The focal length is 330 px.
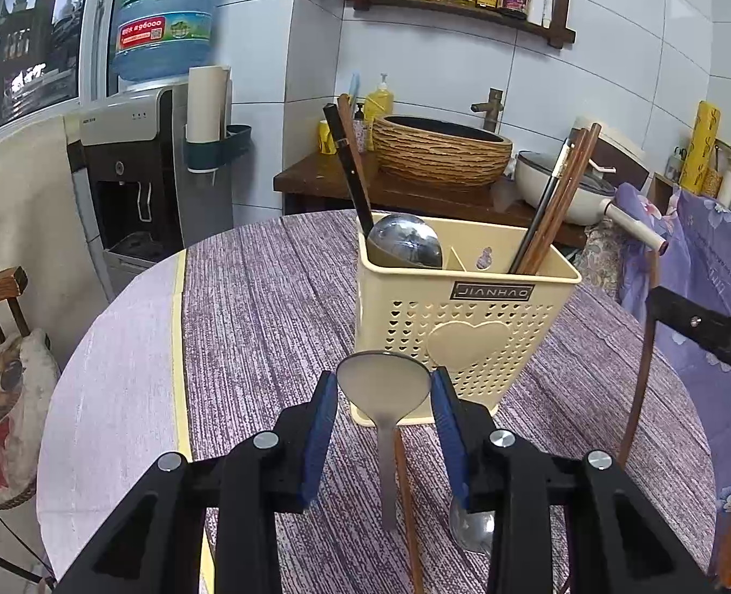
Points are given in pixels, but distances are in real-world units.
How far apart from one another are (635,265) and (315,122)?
998 mm

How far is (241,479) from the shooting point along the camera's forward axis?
0.062 meters

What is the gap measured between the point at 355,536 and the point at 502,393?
16.5 cm

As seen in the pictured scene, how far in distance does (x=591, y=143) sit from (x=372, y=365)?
229mm

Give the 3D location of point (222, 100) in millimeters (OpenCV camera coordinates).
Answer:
(-301, -402, 549)

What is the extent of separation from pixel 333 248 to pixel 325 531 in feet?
1.241

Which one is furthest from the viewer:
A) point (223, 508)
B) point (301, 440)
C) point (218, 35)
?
point (218, 35)

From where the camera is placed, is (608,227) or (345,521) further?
(608,227)

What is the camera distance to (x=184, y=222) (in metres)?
0.695

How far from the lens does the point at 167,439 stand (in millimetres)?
219

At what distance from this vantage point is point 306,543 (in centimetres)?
17.6

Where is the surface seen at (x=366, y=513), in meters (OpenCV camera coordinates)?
(-0.001, 0.154, 0.199)

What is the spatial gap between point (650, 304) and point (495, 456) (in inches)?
5.93

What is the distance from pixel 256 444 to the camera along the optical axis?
7.6 cm

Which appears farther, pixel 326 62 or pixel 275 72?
pixel 326 62

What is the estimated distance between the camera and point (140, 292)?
1.160 ft

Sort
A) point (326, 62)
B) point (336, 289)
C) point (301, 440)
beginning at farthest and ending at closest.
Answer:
point (326, 62), point (336, 289), point (301, 440)

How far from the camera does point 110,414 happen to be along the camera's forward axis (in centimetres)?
22.1

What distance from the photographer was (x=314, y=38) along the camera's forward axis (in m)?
0.721

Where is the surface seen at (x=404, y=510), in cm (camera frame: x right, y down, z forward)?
(2.6, 15.4, 20.2)

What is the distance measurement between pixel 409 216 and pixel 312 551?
223 mm

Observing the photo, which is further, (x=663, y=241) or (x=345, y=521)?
(x=663, y=241)

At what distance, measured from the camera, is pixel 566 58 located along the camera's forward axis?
2.470 feet
